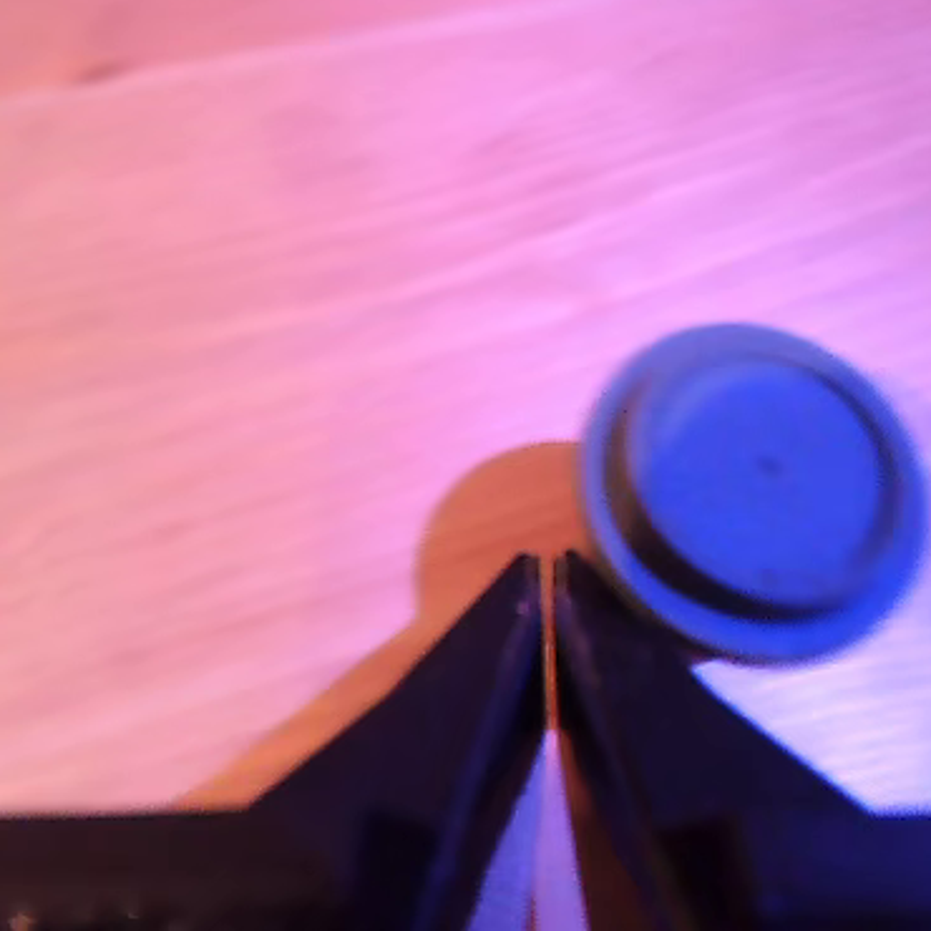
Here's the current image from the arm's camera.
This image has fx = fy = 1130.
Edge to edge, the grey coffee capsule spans 0.037 m.
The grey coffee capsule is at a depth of 0.116 m.
